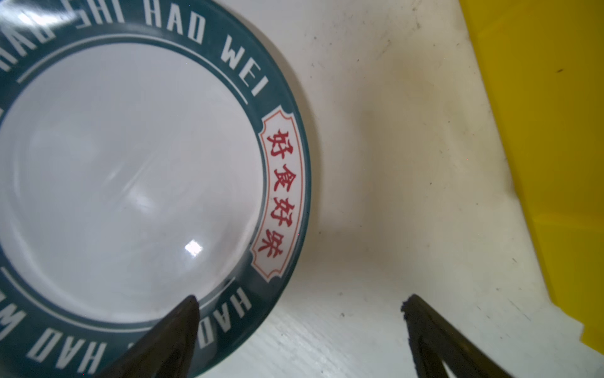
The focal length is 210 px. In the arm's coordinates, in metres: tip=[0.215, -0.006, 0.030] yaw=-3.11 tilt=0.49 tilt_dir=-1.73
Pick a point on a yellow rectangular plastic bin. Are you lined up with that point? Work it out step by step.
Yellow rectangular plastic bin: at (538, 42)
Going straight down, the gripper lands at: (296, 282)
Gap right in the picture ≈ 0.108 m
Gap up in the picture ≈ 0.111 m
Picture right, in the arm's axes = (cos(yaw), sin(yaw)) = (cos(-3.11), sin(-3.11)) = (-1.000, -0.032)
Picture up, in the arm's axes = (-sin(yaw), cos(yaw)) = (0.032, -1.000)
Move = gap right × picture right + gap up × picture up = 0.108 × (-1.000, -0.032) + 0.111 × (0.032, -1.000) = (-0.104, -0.114) m
New position = tip + move = (0.215, -0.006) + (-0.104, -0.114) = (0.111, -0.120) m
Distance to move = √((-0.104)² + (-0.114)²) = 0.154 m
Lined up (within 0.02 m)? 0.154 ≥ 0.02, so no
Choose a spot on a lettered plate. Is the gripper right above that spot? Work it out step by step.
Lettered plate: at (156, 164)
Going straight down, the gripper lands at: (296, 282)
Gap right in the picture ≈ -0.075 m
Gap up in the picture ≈ 0.061 m
Picture right, in the arm's axes = (cos(yaw), sin(yaw)) = (cos(-3.11), sin(-3.11)) = (-1.000, -0.032)
Picture up, in the arm's axes = (-sin(yaw), cos(yaw)) = (0.032, -1.000)
Move = gap right × picture right + gap up × picture up = -0.075 × (-1.000, -0.032) + 0.061 × (0.032, -1.000) = (0.077, -0.059) m
New position = tip + move = (0.215, -0.006) + (0.077, -0.059) = (0.292, -0.065) m
Distance to move = √(0.077² + (-0.059)²) = 0.097 m
Lined up (within 0.02 m)? 0.097 ≥ 0.02, so no
